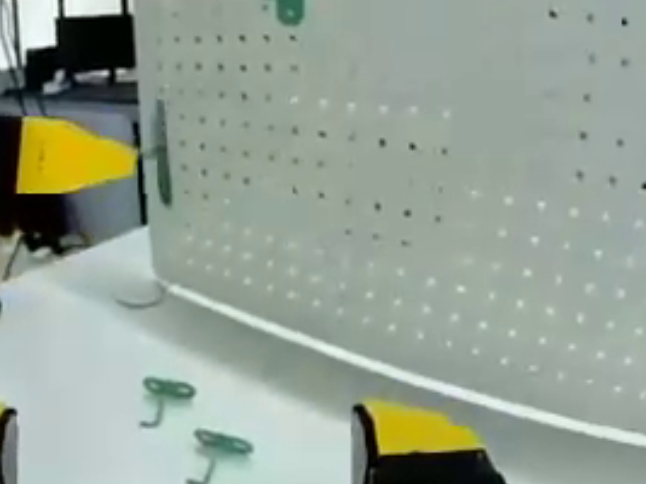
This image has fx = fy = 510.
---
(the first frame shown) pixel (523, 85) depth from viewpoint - 0.320 m
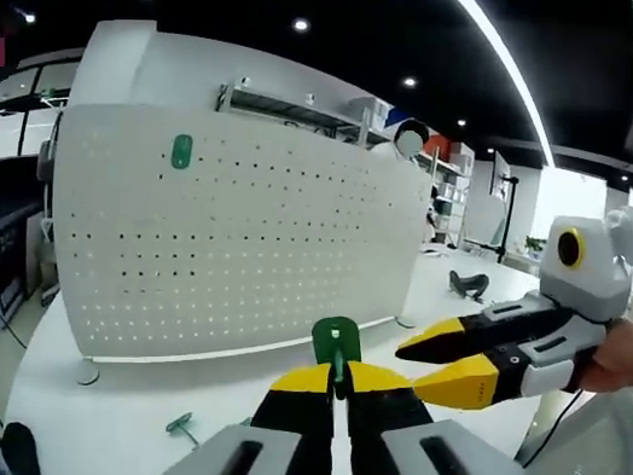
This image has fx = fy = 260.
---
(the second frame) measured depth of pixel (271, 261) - 0.389 m
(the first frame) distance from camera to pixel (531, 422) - 0.391 m
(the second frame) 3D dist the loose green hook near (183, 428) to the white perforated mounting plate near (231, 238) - 0.267 m
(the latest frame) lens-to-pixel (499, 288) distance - 0.972 m
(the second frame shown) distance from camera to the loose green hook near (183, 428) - 0.214 m
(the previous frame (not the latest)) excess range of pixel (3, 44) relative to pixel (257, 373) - 4.010 m
